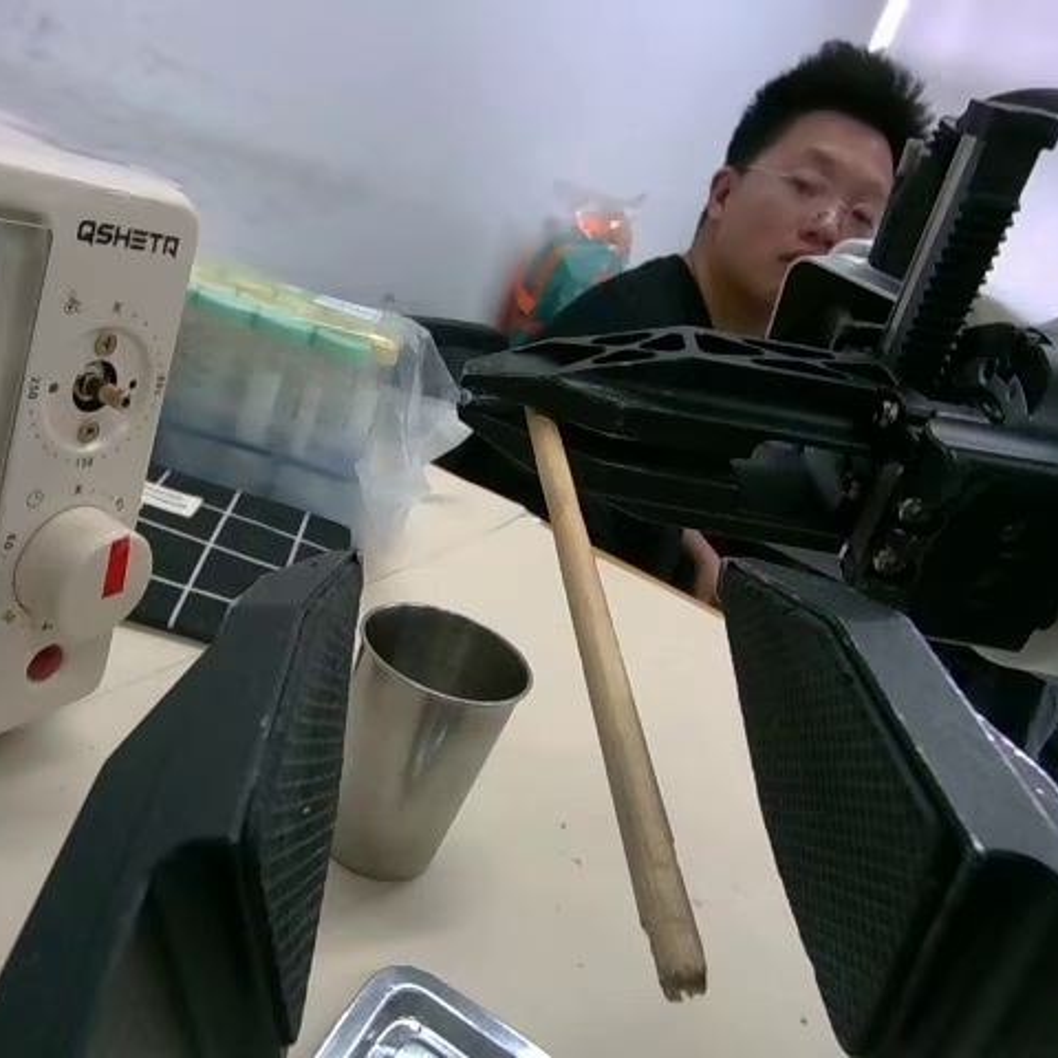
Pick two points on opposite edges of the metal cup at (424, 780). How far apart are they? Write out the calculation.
Actual size ≈ 9.9 cm
Endpoints: (407, 880), (454, 613)
Size in pixels = √((454 − 407)² + (880 − 613)²) = 271 px
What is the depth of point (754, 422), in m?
0.146
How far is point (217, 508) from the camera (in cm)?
48.4
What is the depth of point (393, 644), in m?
0.327
